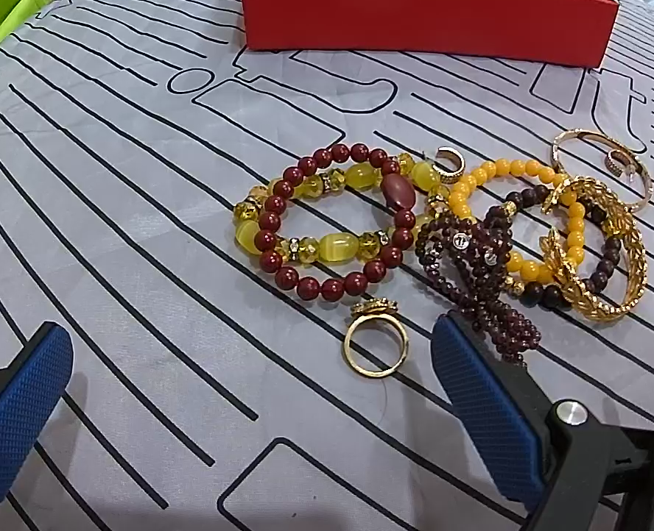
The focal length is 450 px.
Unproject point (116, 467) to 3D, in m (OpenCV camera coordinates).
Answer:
(-0.057, 0.062, 0.113)

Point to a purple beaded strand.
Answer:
[476, 271]

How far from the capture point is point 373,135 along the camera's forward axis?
201mm

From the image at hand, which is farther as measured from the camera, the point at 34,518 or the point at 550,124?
the point at 550,124

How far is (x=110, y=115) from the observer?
0.661 feet

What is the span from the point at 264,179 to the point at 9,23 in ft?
1.056

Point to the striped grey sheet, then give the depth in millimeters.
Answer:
(99, 301), 143 millimeters

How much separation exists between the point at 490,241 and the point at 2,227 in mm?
192

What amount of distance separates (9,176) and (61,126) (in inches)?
1.61

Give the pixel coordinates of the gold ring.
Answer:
(376,346)

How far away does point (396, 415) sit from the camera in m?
0.129

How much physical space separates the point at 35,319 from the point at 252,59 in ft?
0.592

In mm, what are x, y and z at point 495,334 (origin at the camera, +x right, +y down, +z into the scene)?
(53, 23, 135)

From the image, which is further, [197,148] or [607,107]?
[607,107]

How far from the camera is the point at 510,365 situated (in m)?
0.095

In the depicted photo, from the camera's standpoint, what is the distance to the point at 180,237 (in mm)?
162

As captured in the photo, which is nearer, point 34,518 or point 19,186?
point 34,518

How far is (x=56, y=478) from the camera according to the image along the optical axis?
0.107 meters

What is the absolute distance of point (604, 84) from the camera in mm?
243

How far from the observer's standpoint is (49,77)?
0.221m
